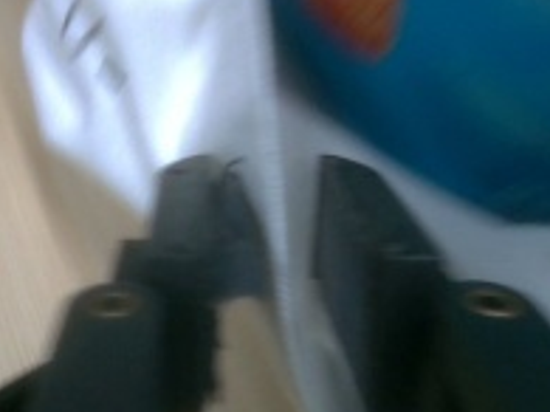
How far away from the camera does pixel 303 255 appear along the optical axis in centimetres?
9.7

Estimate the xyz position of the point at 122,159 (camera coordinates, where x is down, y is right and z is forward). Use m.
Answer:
(-0.009, -0.030, 0.119)

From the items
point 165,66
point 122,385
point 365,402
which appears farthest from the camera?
point 165,66

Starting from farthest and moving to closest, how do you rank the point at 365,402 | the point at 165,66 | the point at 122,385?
1. the point at 165,66
2. the point at 365,402
3. the point at 122,385

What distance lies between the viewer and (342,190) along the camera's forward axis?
90mm

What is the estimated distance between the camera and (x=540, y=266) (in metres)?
0.125

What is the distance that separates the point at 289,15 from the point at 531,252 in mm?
68

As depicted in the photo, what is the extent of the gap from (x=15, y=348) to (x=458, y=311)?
9.5cm

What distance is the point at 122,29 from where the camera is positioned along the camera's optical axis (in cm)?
12.1

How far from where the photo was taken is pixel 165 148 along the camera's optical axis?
0.376ft

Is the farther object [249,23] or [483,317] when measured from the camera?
[249,23]

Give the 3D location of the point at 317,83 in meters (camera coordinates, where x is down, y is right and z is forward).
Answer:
(-0.027, 0.009, 0.135)

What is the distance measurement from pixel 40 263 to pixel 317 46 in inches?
3.00

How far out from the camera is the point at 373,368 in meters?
0.079

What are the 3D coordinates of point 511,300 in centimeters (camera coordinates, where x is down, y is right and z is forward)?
(1.0, 2.6, 7.3)

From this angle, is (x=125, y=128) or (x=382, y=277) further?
(x=125, y=128)

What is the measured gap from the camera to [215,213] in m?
0.085

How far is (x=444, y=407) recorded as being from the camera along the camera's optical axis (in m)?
0.071

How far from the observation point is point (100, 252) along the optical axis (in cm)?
12.2

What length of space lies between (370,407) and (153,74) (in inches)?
2.82

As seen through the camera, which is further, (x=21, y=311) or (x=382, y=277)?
(x=21, y=311)

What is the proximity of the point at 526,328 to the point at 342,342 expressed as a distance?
0.026 metres

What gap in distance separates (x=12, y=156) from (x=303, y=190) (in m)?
0.073
